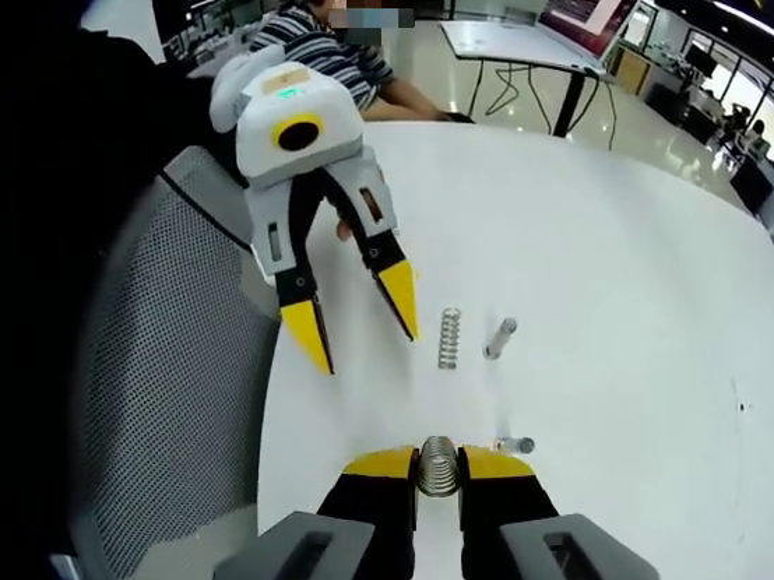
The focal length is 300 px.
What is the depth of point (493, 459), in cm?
9.3
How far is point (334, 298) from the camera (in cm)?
27.9
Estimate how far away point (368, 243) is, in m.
0.175
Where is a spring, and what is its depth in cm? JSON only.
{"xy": [449, 344], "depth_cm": 25.7}
